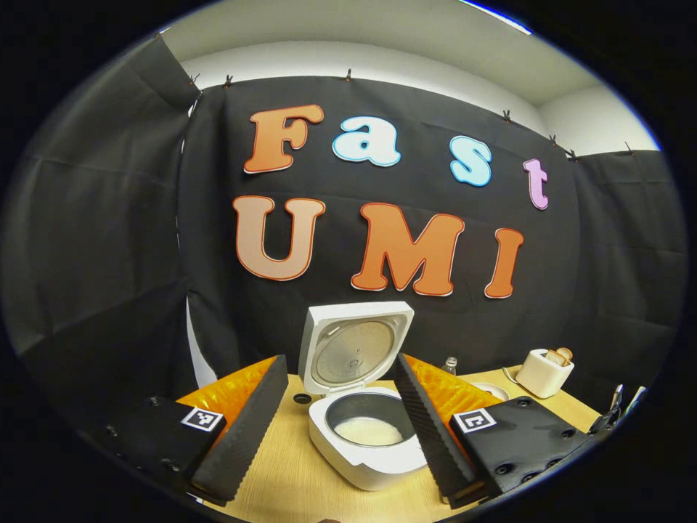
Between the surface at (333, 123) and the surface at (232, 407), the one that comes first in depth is the surface at (232, 407).
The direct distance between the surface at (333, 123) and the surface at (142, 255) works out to 0.801 m.
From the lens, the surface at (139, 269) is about 0.479 m away.
